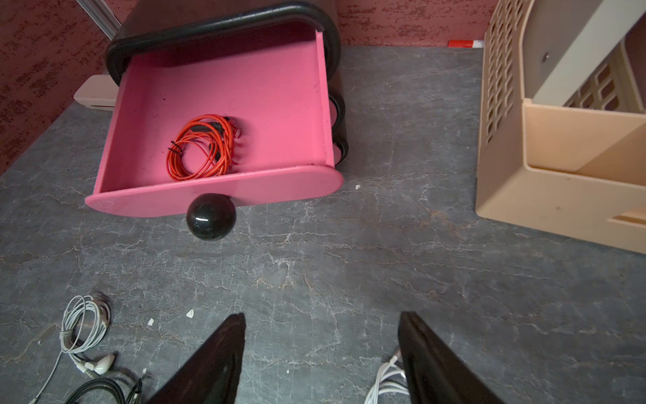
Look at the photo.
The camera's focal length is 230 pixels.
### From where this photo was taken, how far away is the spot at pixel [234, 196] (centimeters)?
Its depth is about 15.3 cm.

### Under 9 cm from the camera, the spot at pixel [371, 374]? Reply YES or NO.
NO

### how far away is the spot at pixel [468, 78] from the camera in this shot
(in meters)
Looks like 0.346 m.

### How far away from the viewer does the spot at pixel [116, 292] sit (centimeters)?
Looks like 28.4 cm.

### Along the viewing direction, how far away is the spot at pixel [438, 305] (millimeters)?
Estimated at 222 mm.

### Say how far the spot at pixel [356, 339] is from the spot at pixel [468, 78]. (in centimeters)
That's roughly 37.5 cm.

